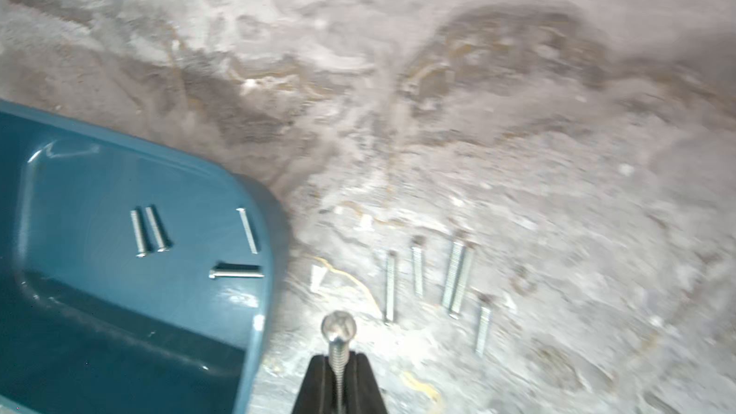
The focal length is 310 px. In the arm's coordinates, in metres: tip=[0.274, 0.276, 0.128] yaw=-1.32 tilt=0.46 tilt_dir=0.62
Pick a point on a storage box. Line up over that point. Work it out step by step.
Storage box: at (82, 326)
Where the gripper would land: (377, 267)
Gap right in the image ≈ -0.229 m
Gap up in the image ≈ -0.054 m
Image right, in the arm's axes = (cos(yaw), sin(yaw)) = (cos(-1.32), sin(-1.32)) = (0.248, -0.969)
Image up, in the arm's axes = (-sin(yaw), cos(yaw)) = (0.969, 0.248)
Move = gap right × image right + gap up × image up = -0.229 × (0.248, -0.969) + (-0.054) × (0.969, 0.248) = (-0.109, 0.209) m
New position = tip + move = (0.274, 0.276) + (-0.109, 0.209) = (0.165, 0.485) m
Distance to move = √((-0.109)² + 0.209²) = 0.236 m
Lined up before moving (within 0.02 m)? 0.236 ≥ 0.02, so no
